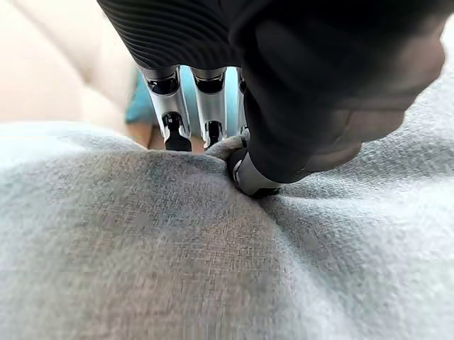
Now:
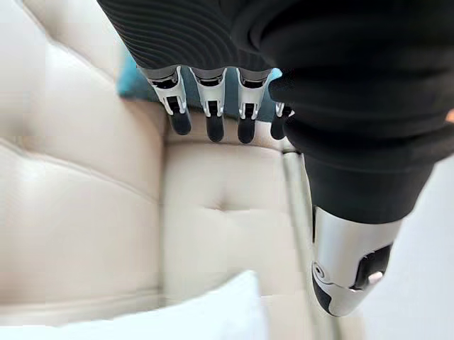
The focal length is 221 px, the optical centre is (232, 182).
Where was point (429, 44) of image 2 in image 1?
on the gripper
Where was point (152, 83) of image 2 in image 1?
on the gripper
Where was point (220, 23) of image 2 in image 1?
on the gripper
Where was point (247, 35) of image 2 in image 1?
on the gripper
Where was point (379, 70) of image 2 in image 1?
on the gripper
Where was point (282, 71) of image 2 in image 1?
on the gripper
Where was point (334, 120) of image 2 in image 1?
on the gripper
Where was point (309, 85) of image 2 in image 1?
on the gripper
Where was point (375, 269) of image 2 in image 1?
on the gripper
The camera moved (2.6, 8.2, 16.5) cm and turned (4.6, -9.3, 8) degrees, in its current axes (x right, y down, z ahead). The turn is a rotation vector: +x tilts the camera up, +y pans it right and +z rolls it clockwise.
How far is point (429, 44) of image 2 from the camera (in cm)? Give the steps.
Match in image 1: it moves with the camera, so can't triangulate
Depth ≈ 4.0 cm
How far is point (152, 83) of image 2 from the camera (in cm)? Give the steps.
Match in image 1: it moves with the camera, so can't triangulate
Depth ≈ 13.5 cm
